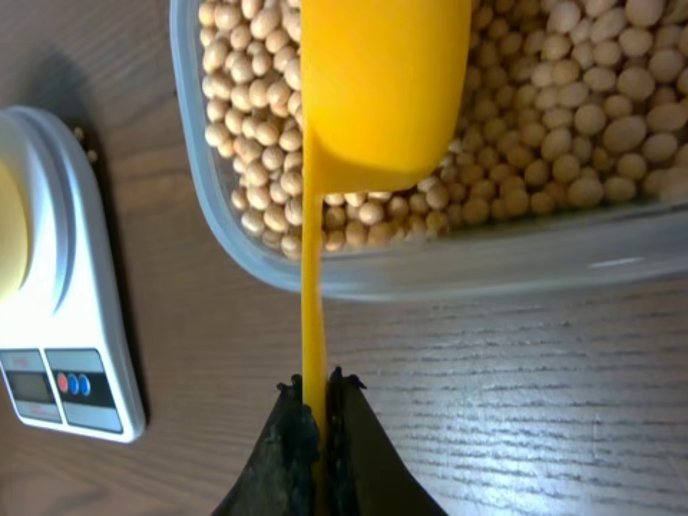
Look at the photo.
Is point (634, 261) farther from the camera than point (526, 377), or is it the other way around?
point (526, 377)

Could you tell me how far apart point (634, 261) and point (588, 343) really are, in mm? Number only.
78

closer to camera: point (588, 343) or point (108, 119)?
point (588, 343)

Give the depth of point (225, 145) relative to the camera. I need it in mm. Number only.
129

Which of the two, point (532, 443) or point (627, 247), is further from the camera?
point (532, 443)

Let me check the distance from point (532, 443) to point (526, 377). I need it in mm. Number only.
24

